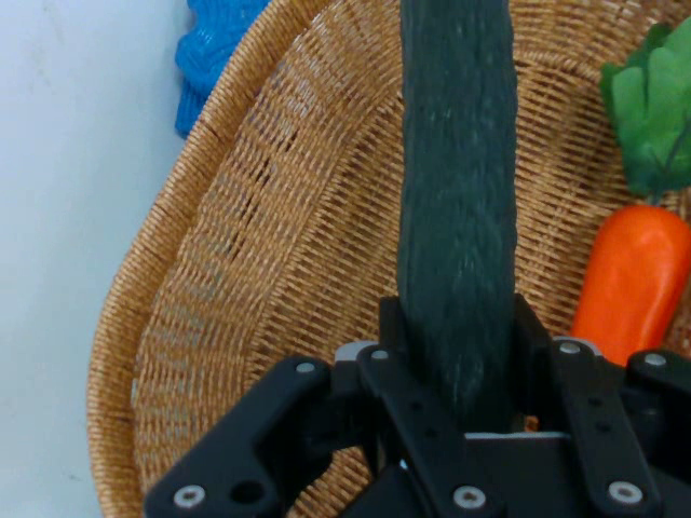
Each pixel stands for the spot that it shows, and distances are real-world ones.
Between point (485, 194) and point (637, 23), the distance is 7.5 inches.
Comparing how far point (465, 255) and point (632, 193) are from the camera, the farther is point (632, 193).
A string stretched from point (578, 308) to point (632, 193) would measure 2.4 inches.
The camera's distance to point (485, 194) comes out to 6.4 inches.
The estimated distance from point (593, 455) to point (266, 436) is 2.2 inches.
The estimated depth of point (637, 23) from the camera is 11.8 inches.
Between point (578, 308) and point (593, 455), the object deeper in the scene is point (578, 308).
